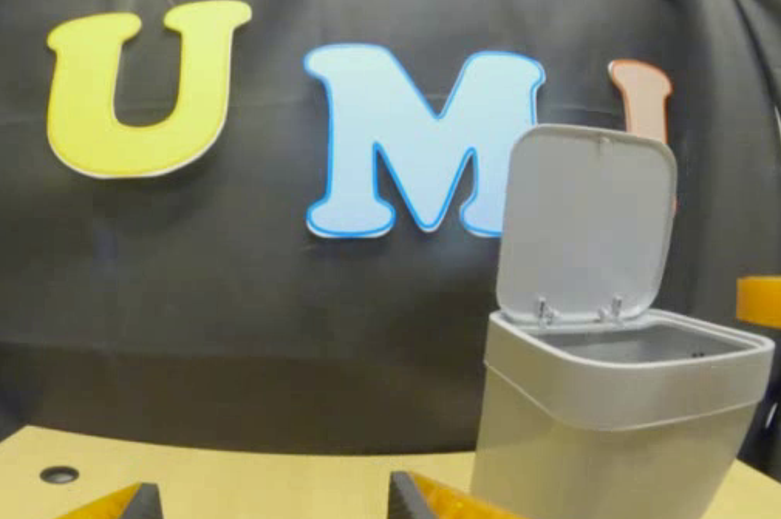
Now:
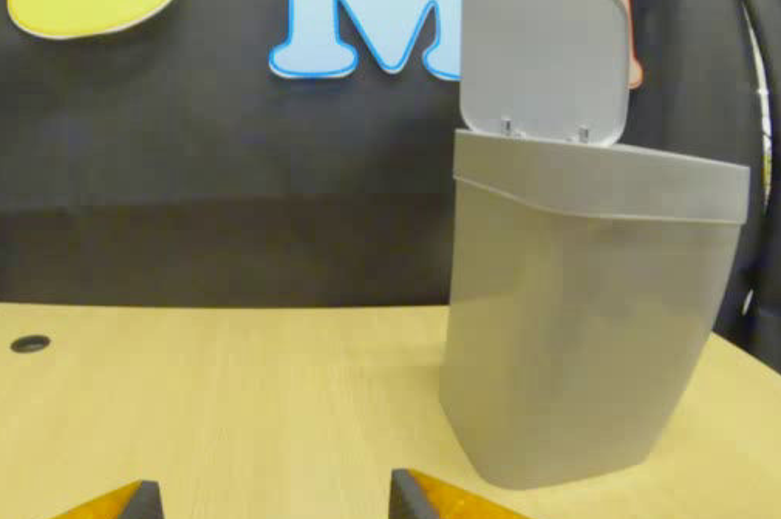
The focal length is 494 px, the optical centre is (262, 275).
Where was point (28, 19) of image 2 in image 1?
[69, 152]
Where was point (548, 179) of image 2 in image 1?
[574, 397]
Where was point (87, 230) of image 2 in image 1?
[121, 371]
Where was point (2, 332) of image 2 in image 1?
[32, 459]
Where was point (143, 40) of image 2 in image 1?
[182, 184]
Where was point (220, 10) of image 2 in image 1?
[259, 154]
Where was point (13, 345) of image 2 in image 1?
[42, 473]
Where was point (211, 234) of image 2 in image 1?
[243, 383]
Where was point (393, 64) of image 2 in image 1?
[430, 221]
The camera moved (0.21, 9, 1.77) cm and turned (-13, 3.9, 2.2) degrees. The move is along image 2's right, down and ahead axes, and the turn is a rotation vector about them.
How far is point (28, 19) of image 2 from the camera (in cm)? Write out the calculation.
Match in image 1: (69, 152)
Lens distortion: too large to triangulate
Depth ~ 60.4 cm
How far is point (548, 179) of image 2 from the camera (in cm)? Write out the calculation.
Match in image 1: (574, 397)
Lens distortion: too large to triangulate
Depth ~ 28.0 cm
